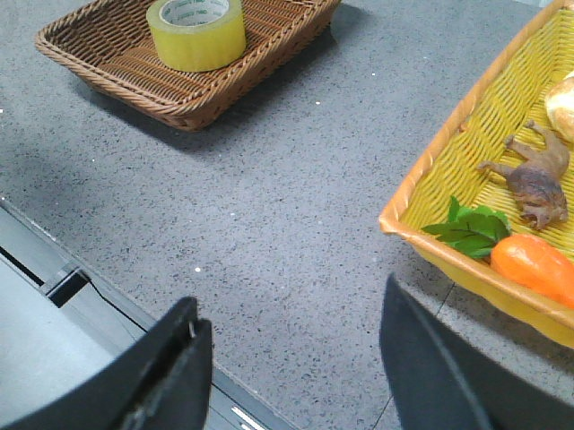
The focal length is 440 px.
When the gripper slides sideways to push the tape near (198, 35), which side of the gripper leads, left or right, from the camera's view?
Left.
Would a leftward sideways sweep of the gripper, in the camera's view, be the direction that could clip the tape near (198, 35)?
Yes.
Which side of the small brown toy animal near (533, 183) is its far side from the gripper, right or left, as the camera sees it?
Right.
